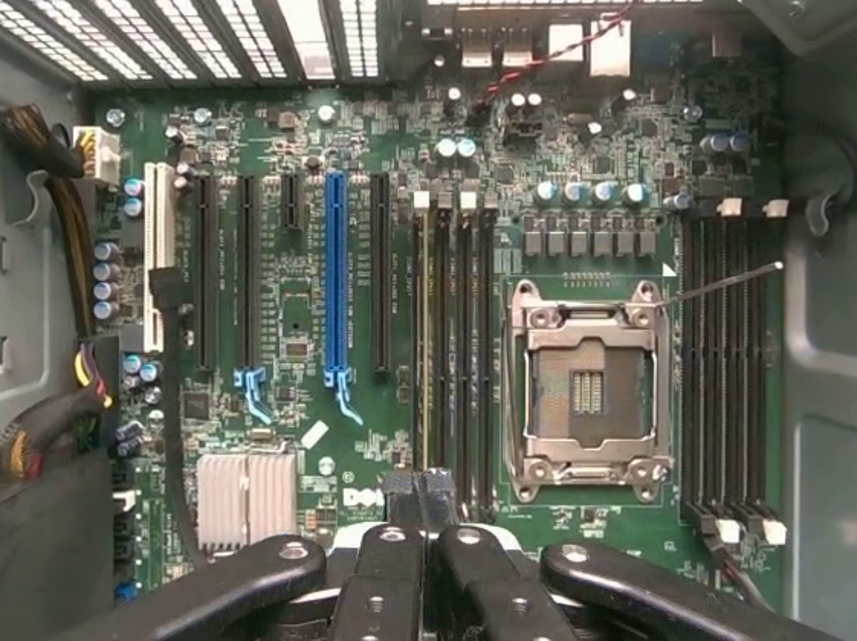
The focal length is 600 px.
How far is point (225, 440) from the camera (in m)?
0.286
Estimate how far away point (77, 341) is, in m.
0.264
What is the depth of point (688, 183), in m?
0.280
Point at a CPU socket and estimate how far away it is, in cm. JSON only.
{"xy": [585, 363], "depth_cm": 27.8}
